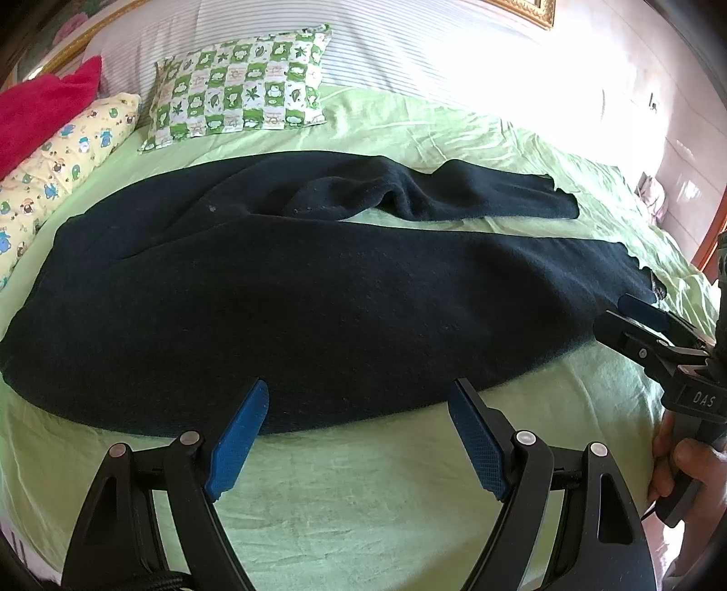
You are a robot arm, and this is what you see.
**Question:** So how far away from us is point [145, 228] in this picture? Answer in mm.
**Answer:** About 207 millimeters.

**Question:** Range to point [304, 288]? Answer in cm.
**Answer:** Roughly 17.0 centimeters from the viewpoint.

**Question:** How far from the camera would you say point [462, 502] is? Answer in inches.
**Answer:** Estimated at 4.5 inches.

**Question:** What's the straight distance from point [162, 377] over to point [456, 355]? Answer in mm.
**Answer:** approx 179 millimeters

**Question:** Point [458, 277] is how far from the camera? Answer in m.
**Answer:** 0.192 meters or so.

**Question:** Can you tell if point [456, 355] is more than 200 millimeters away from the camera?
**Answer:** No

